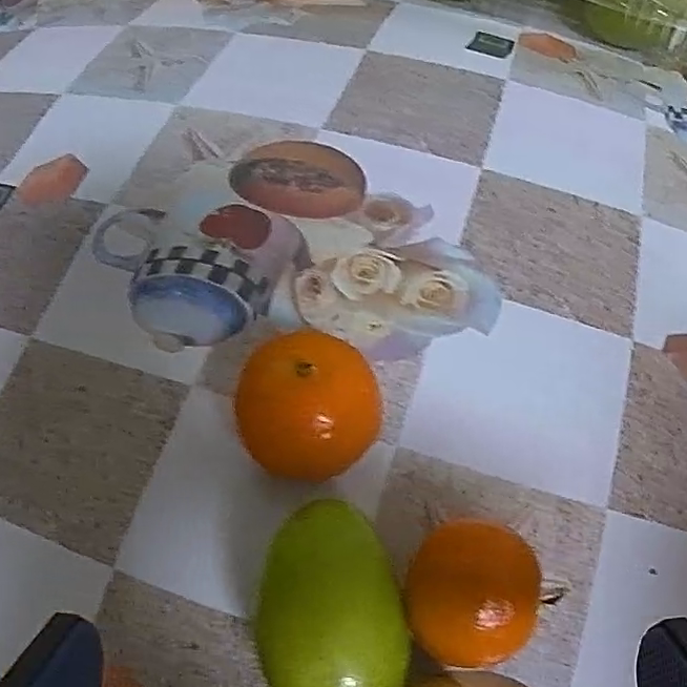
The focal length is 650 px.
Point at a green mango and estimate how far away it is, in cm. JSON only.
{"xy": [332, 641], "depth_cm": 13.6}
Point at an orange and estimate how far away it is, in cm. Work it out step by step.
Position in the image: (309, 398)
Opposite edges: (235, 390), (381, 420)
Span in the image = sqrt((381 - 235)^2 + (420 - 390)^2) = 149 px
Real span ≈ 3.9 cm
Distance from the camera = focal length * real span / span in the image = 650 * 3.9 / 149 = 17.0 cm
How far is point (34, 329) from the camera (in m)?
0.204
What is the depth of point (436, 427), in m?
0.192
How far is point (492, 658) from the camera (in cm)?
14.5
